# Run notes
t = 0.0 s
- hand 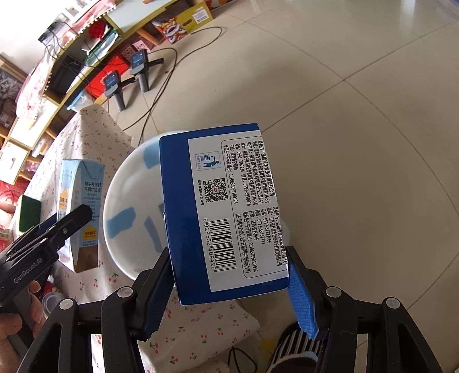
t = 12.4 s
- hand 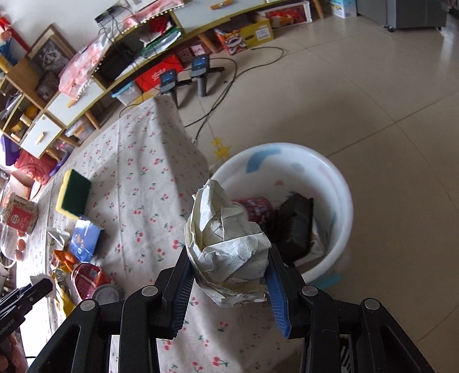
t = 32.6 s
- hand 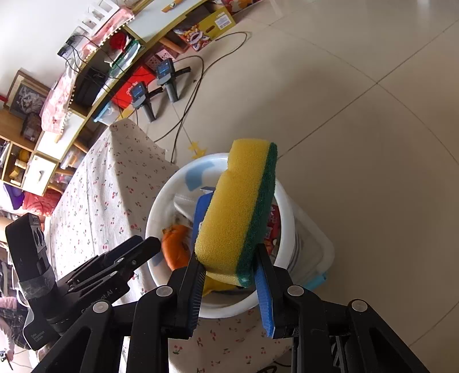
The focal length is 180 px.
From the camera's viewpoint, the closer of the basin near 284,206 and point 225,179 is point 225,179.
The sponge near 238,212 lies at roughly 11 centimetres from the camera.
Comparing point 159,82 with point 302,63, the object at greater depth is point 159,82.
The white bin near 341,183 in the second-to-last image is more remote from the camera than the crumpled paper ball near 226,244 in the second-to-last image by 12 centimetres.
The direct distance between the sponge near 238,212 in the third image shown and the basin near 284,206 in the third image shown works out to 10 centimetres.
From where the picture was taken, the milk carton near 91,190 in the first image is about 18 centimetres away.
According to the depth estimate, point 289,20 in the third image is 70 centimetres from the camera.
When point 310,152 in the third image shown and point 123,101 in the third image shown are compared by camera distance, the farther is point 123,101 in the third image shown.
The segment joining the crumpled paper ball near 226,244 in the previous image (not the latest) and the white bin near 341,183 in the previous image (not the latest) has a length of 18 centimetres.
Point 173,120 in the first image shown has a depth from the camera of 68 centimetres.
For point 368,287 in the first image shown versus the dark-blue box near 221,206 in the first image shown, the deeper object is point 368,287 in the first image shown.
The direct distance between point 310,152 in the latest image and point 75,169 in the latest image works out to 146 centimetres.
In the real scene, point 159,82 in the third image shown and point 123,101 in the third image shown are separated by 41 centimetres, point to point.
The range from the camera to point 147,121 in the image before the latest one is 39 centimetres.
